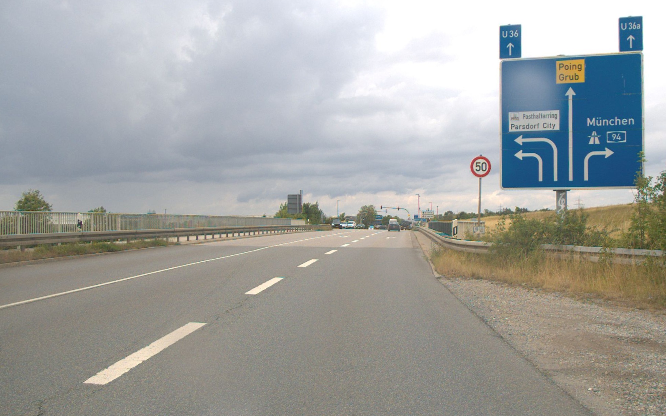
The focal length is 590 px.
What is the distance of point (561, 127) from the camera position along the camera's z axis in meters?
16.1

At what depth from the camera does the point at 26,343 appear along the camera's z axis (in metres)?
6.71

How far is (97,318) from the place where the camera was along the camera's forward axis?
840cm

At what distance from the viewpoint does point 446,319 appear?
8486 millimetres

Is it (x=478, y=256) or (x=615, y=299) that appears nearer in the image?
(x=615, y=299)

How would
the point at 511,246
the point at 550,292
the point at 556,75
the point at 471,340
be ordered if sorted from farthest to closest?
the point at 556,75, the point at 511,246, the point at 550,292, the point at 471,340

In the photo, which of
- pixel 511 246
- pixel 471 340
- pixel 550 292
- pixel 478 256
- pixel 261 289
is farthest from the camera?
pixel 478 256

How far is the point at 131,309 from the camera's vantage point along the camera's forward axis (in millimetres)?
9051

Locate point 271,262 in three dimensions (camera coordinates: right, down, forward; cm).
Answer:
(-188, 159, 1817)

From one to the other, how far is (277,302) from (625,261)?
257 inches

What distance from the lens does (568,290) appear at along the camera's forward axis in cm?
1064

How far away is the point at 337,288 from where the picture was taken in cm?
1194

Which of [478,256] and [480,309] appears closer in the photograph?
[480,309]

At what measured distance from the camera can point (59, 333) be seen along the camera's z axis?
729cm

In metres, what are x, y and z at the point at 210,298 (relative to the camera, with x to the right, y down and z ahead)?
(-2.16, 1.51, 10.45)

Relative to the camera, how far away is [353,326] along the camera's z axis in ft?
25.6

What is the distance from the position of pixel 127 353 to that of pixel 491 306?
6.24m

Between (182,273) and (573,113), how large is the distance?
1109 centimetres

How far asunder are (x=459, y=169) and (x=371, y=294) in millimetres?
6844

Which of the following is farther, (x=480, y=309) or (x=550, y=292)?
(x=550, y=292)

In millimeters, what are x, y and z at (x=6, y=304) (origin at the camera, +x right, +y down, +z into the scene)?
(-5107, 1437, 9297)

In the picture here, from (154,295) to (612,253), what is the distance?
8.89 m

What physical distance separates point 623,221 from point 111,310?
1100 cm
